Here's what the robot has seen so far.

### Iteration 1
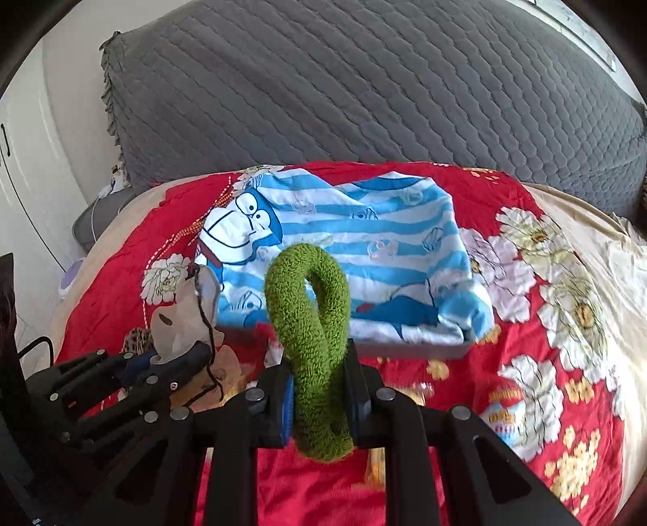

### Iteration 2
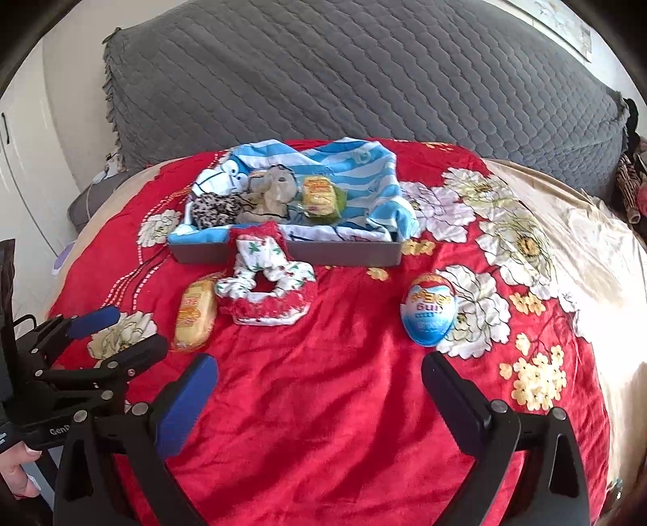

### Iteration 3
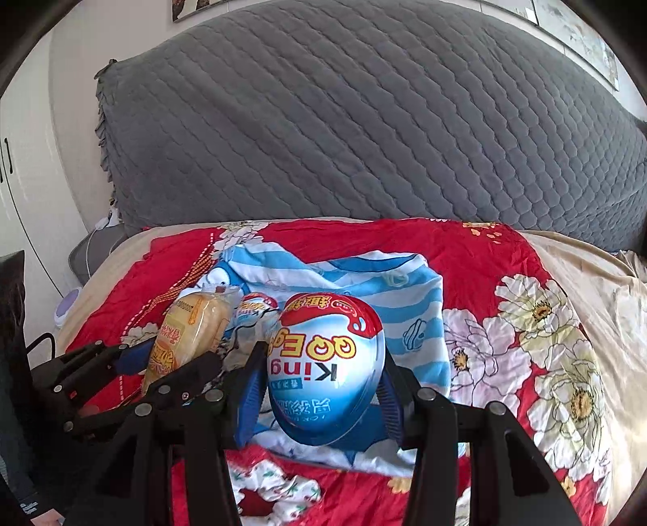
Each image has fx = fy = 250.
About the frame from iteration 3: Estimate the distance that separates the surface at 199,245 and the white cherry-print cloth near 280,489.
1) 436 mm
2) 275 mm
1) 436 mm

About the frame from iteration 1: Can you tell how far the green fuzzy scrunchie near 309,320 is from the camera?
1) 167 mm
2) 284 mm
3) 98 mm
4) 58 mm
3) 98 mm

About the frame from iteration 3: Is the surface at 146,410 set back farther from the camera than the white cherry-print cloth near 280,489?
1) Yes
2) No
2) No

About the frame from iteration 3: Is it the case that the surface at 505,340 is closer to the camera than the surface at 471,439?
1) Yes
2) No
2) No

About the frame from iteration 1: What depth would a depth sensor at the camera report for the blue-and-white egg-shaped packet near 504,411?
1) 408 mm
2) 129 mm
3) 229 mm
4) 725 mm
2) 129 mm

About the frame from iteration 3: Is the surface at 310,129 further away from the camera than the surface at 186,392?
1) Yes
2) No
1) Yes

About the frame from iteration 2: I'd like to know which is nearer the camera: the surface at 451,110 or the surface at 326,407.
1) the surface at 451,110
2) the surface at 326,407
2) the surface at 326,407

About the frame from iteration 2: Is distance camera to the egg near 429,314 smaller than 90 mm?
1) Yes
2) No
2) No

